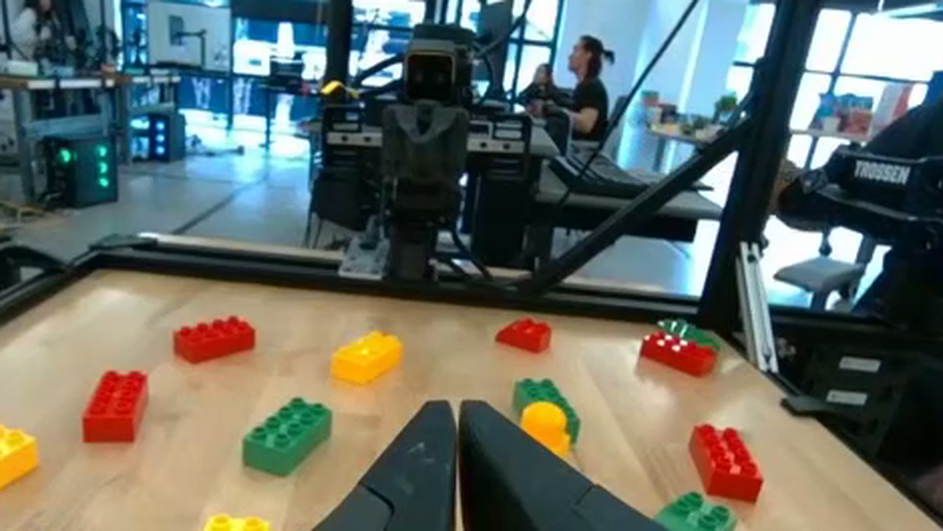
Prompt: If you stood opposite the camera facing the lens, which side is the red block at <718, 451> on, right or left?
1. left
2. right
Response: 1

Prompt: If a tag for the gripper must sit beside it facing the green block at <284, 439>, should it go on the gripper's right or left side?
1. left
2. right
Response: 1

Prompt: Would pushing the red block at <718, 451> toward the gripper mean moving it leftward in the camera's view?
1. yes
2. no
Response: 1

